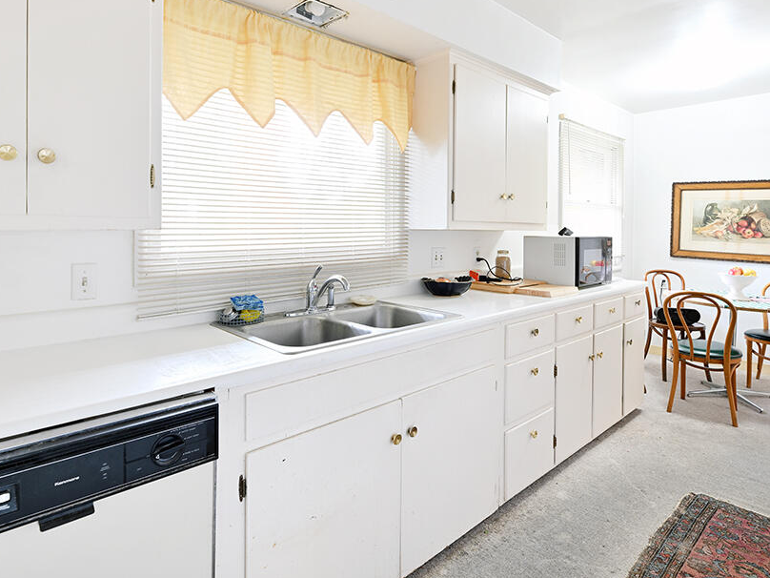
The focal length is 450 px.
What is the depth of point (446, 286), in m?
2.356
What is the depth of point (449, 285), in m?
2.356
